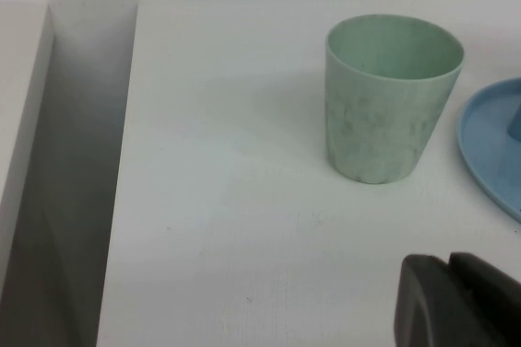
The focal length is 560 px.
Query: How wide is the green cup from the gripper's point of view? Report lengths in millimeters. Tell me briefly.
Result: 71 millimeters
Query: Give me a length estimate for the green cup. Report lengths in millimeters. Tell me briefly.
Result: Somewhere around 110 millimeters.
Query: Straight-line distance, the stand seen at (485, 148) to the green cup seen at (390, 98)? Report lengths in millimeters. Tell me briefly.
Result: I get 131 millimeters.
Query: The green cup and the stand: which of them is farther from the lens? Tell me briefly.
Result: Probably the stand.
